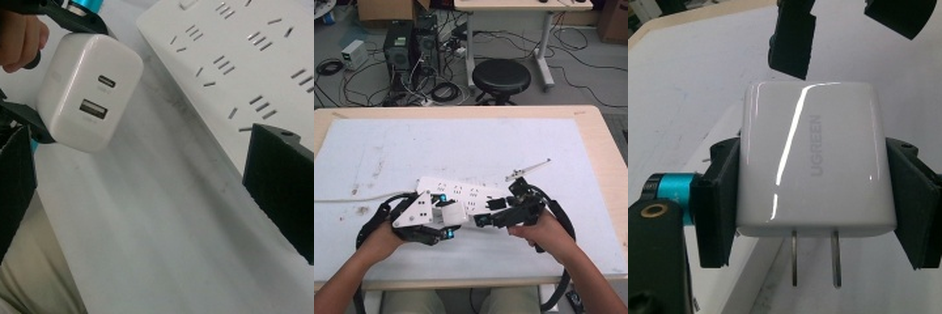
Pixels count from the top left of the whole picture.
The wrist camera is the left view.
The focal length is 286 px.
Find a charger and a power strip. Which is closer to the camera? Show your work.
Charger: at (91, 92), depth ≈ 11.9 cm
Power strip: at (287, 72), depth ≈ 16.0 cm
Comparison: 11.9 < 16.0
Answer: charger
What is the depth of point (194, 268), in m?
0.17
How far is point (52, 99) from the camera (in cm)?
12.7
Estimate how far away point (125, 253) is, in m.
0.20
